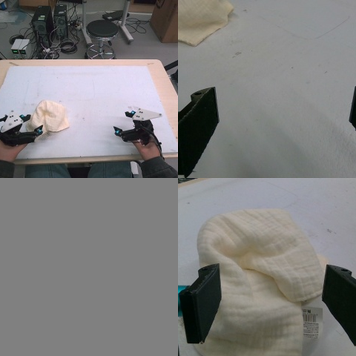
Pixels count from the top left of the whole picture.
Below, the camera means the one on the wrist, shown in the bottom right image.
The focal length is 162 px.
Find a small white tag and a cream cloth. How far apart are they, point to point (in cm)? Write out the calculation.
Small white tag: at (312, 321), depth: about 15.4 cm
Cream cloth: at (262, 285), depth: about 14.5 cm
Difference across the image: about 6.0 cm
Depth difference = 15.4 - 14.5 = 0.9 cm
Total distance = sqrt(difference across the image^2 + depth difference^2) = sqrt(6.0^2 + 0.9^2) = 6.1 cm
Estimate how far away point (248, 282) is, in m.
0.13
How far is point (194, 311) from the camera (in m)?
0.07
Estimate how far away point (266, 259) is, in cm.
15.2
